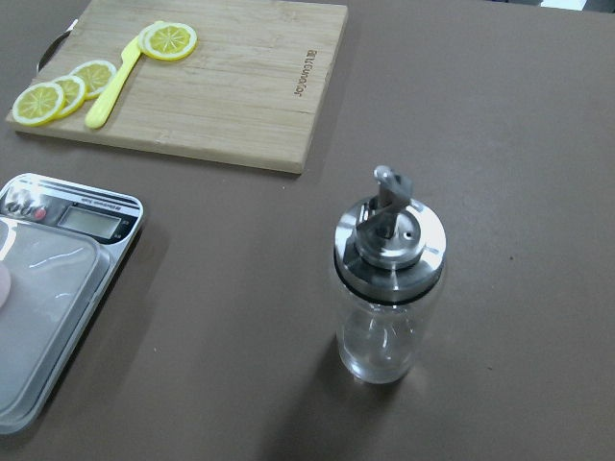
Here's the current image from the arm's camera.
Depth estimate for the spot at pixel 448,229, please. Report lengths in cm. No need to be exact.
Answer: 39 centimetres
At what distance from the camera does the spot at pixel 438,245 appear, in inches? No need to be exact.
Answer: 8 inches
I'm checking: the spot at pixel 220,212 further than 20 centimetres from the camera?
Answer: yes
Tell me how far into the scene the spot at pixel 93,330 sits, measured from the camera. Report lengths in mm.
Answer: 365 millimetres
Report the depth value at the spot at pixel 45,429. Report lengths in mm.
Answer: 329 millimetres
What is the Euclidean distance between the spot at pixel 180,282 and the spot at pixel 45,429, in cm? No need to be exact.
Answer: 14 centimetres
